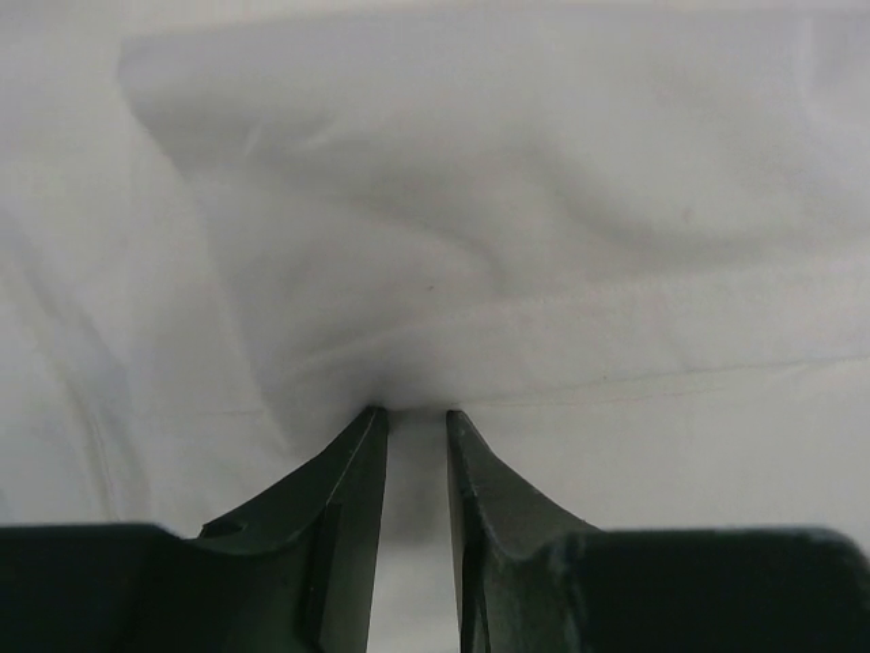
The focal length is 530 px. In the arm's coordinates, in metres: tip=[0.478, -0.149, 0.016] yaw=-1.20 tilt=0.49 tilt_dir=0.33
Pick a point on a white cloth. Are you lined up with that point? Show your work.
White cloth: at (578, 225)
Spot straight below the gripper: (414, 413)
Offset right in the image ≈ 0.041 m
Offset up in the image ≈ 0.054 m
Image right, in the arm's axes = (cos(yaw), sin(yaw)) = (cos(-1.20), sin(-1.20)) = (0.362, -0.932)
Image up, in the arm's axes = (-sin(yaw), cos(yaw)) = (0.932, 0.362)
Move = offset right × image right + offset up × image up = 0.041 × (0.362, -0.932) + 0.054 × (0.932, 0.362) = (0.065, -0.019) m
Target = tip + move = (0.478, -0.149) + (0.065, -0.019) = (0.543, -0.168) m
Distance to move = √(0.065² + (-0.019)²) = 0.068 m
Lined up (within 0.02 m)? 0.068 ≥ 0.02, so no
